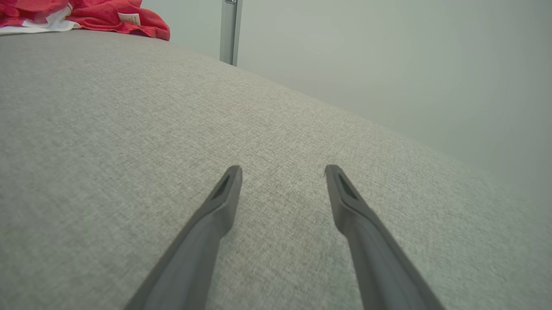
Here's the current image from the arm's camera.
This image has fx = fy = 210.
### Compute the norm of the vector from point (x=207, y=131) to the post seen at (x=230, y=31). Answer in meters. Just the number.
0.609

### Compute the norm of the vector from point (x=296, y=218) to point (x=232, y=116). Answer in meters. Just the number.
0.101

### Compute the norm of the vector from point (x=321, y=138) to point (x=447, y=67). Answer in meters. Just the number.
0.412

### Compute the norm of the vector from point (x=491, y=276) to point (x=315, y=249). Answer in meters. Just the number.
0.098

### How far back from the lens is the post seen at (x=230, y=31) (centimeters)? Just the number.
63.4

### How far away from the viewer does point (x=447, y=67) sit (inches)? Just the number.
16.2

